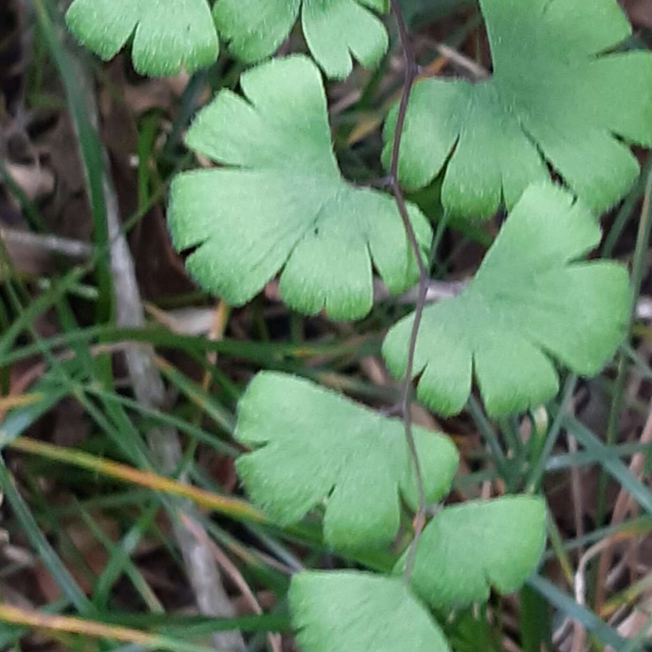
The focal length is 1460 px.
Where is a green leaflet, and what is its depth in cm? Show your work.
Pixel: (536, 96)
Opposite edges: (442, 203), (617, 4)
Apparent size = sqrt((617 - 442)**2 + (203 - 4)**2) = 265 px
True size ~ 1.6 cm
Depth = focal length * true size / apparent size = 1460 * 1.6 / 265 = 8.8 cm
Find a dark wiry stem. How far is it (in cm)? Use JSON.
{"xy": [392, 173], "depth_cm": 9.0}
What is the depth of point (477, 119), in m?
0.090
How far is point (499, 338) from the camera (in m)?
0.088
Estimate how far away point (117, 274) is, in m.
0.118
